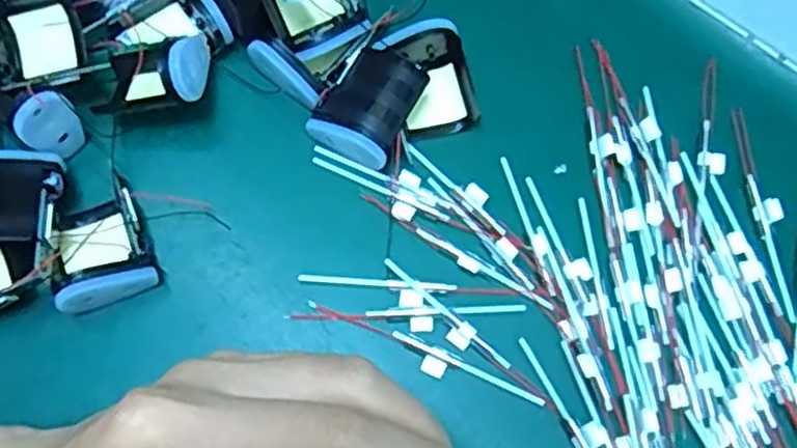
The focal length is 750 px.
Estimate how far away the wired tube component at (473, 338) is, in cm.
27.8
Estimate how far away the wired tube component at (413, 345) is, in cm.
27.7
